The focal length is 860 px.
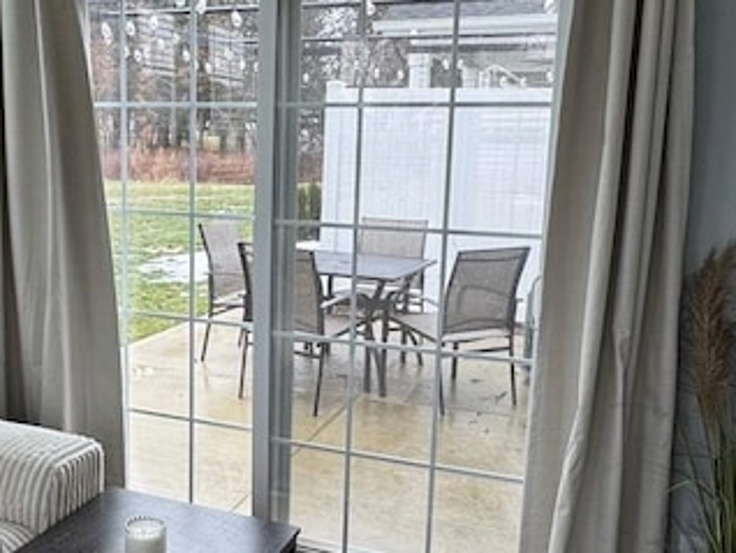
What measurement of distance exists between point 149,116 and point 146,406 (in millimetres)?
1063

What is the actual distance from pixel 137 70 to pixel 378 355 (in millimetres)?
1275

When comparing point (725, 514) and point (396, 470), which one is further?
point (396, 470)

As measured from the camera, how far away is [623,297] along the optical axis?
236cm

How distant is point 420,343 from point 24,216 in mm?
1443

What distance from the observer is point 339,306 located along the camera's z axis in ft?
9.23

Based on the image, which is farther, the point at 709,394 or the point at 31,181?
the point at 31,181

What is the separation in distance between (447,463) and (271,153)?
1.14 m

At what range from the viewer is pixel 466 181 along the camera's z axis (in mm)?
2644

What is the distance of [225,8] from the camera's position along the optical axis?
2.80 m

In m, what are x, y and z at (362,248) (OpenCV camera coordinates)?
(-0.03, -0.09, 2.77)

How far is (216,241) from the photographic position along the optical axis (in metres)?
2.92

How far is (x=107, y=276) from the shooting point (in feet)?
9.53

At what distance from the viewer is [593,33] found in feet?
7.80

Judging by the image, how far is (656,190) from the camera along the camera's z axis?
2.34m

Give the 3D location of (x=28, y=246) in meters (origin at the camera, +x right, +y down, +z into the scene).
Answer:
(-1.21, -0.11, 2.92)

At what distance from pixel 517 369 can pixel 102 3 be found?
185cm

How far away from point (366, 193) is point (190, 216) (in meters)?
0.64

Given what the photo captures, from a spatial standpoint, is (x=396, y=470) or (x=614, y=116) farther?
(x=396, y=470)

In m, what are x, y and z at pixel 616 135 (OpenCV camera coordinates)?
(0.61, -0.35, 2.30)

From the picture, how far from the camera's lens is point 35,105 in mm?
2835
